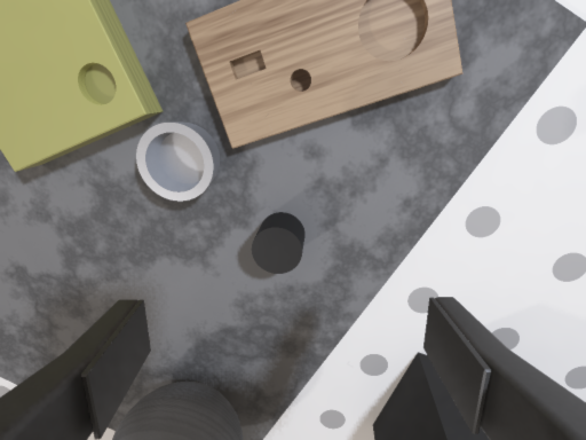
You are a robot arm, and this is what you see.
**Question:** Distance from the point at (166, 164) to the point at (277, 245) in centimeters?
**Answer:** ~6.3 centimeters.

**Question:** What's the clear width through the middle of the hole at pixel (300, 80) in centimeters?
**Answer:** ~0.8 centimeters.

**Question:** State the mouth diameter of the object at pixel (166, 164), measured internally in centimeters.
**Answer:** ~2.5 centimeters.

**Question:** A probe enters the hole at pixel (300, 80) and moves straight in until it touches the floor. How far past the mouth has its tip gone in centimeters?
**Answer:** ~0.7 centimeters.

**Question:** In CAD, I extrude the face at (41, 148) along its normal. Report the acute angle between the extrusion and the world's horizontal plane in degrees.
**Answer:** ~90°.

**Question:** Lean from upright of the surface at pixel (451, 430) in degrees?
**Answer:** ~0°.

